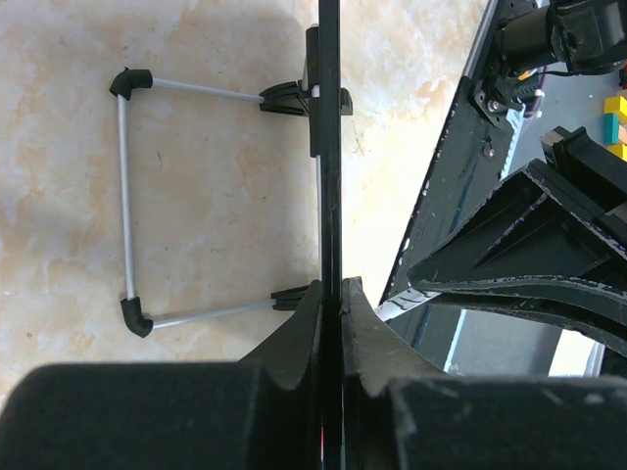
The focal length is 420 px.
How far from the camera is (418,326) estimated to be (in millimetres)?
424

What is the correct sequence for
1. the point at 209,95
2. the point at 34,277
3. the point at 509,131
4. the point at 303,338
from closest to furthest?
1. the point at 303,338
2. the point at 34,277
3. the point at 209,95
4. the point at 509,131

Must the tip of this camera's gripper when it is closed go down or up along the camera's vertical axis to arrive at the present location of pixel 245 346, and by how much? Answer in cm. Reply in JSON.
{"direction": "down", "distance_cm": 6.1}

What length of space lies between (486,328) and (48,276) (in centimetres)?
44.7

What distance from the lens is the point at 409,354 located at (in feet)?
0.27

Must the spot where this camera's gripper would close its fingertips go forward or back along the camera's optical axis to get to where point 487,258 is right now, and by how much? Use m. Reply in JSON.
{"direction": "forward", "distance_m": 0.047}

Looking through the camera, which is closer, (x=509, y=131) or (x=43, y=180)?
(x=43, y=180)

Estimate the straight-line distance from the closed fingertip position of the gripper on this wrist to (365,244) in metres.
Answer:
0.23

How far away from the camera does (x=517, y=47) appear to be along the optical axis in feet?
1.52

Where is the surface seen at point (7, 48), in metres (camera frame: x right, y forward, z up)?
(-0.157, 0.223, 0.096)

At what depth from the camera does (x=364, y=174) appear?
0.37 metres

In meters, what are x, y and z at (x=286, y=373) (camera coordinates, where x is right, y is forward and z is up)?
(-0.004, 0.071, -0.023)

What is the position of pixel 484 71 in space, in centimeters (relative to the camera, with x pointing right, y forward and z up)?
(19.6, 47.3, 18.7)

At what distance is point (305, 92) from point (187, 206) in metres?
0.12

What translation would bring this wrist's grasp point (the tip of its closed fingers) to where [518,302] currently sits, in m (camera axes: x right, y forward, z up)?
(0.089, 0.045, -0.012)

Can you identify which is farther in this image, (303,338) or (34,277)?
(34,277)

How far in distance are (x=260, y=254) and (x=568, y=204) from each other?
0.678 ft

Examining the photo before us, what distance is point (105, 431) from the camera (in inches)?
1.23

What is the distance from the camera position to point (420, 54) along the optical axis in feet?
1.36

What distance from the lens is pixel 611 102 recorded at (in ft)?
2.33

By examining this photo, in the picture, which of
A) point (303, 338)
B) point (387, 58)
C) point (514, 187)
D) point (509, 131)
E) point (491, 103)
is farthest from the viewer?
point (509, 131)

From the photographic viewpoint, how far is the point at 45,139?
23.4 centimetres

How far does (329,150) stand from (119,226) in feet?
0.62

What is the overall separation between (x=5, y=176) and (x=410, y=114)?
0.33 meters

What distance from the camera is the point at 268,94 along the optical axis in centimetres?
30.7

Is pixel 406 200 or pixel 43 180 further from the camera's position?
pixel 406 200

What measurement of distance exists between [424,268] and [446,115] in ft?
0.92
